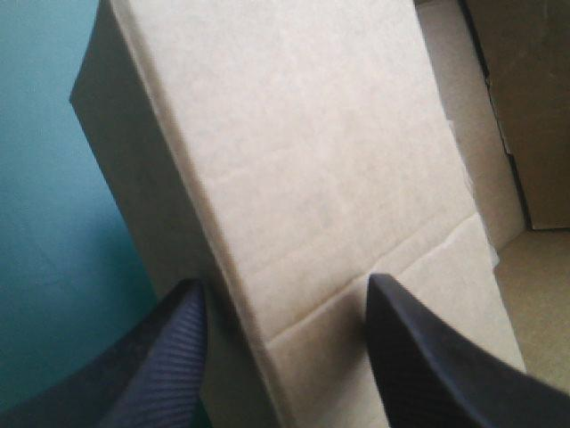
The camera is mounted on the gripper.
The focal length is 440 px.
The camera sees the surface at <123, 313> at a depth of 31.9 cm.
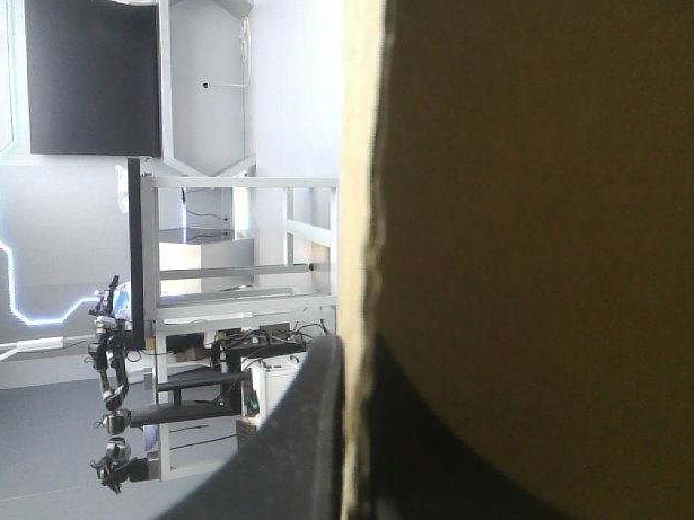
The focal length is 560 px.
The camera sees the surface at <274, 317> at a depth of 304.2 cm.
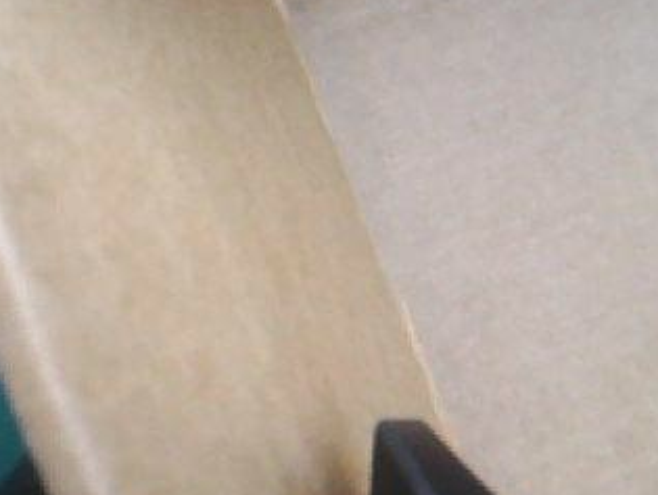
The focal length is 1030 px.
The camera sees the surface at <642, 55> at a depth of 21.7 cm.
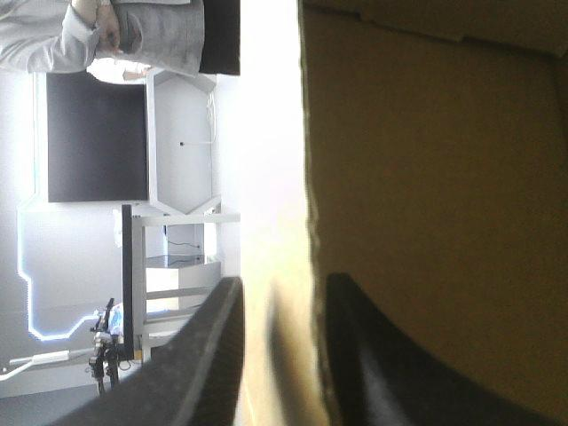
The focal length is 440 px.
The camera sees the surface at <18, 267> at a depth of 439.9 cm.
